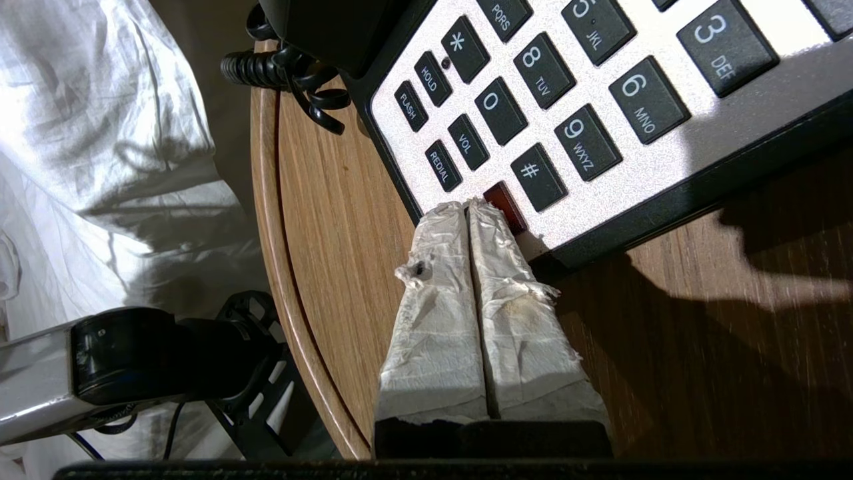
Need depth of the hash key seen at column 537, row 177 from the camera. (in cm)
10.6 cm
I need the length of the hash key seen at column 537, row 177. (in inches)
0.6 in
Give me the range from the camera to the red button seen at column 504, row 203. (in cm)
11.6 cm
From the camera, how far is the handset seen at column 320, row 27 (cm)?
12.7 cm
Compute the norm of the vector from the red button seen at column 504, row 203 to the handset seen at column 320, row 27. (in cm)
7.6 cm
